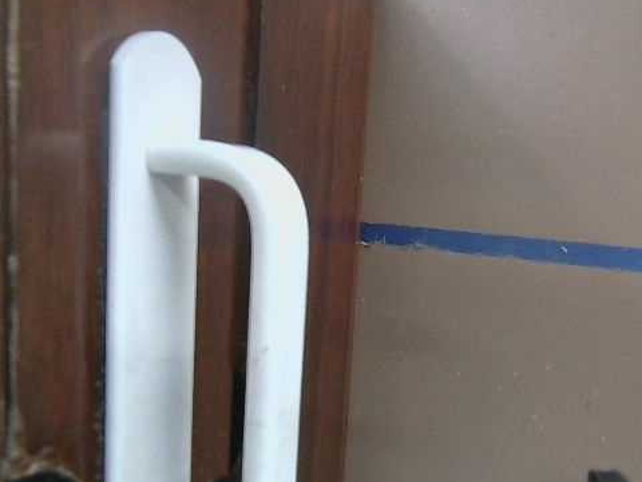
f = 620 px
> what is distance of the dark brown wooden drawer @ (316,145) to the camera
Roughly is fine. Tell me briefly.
It's 22 cm away.
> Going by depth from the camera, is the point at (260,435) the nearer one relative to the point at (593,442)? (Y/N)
Y
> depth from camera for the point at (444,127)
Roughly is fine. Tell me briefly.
The depth is 27 cm.
